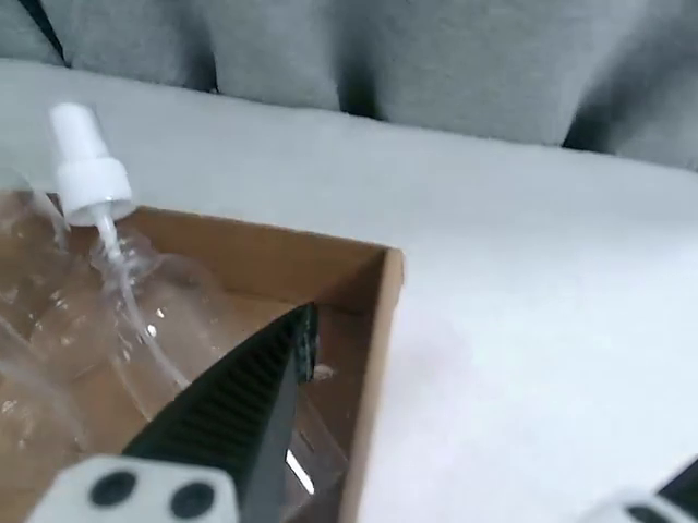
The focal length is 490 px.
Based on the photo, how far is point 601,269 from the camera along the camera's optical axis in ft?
0.782

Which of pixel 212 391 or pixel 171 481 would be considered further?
pixel 212 391

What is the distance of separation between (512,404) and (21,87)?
0.337 meters

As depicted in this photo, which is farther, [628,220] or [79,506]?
[628,220]

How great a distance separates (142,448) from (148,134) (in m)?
0.246

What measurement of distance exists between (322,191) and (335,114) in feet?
0.191

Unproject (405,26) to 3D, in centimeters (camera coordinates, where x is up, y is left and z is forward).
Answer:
(11.0, -3.0, 23.6)

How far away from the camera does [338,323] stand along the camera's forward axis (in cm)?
22.4

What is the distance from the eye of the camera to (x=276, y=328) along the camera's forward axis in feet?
0.415

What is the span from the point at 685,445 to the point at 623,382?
30mm

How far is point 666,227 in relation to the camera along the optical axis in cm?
25.5

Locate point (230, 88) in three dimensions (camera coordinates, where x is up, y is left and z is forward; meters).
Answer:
(0.098, 0.065, 0.287)

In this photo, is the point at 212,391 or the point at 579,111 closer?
the point at 212,391

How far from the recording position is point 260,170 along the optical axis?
0.275m

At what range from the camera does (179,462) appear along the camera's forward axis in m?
0.081

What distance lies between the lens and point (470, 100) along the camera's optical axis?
26.2cm

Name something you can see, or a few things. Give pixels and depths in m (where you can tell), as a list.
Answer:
- spray-topped bottle [99, 208]
- grey cloth backdrop [436, 65]: 0.250 m
- box [382, 286]

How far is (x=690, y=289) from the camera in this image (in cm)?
23.3
